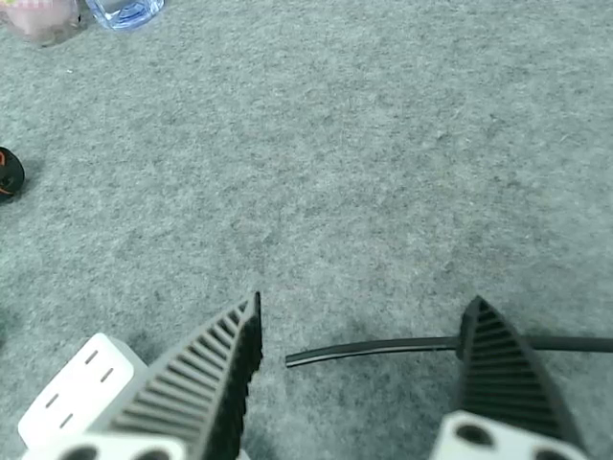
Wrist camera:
Prompt: How much is the distance from point (212, 38) to point (149, 197)?
(1) 16.0 cm
(2) 8.8 cm
(3) 2.7 cm
(4) 4.9 cm
Response: 1

Prompt: What's the depth to point (234, 163)?
(1) 26.2 cm
(2) 10.8 cm
(3) 16.8 cm
Response: 1

Prompt: What is the depth separation between point (398, 421) and point (212, 38), the farther of the two?
(1) 11.2 cm
(2) 17.6 cm
Response: 2

Prompt: What distance is point (49, 106) from the camera at?
(1) 64.4 cm
(2) 33.2 cm
Response: 2

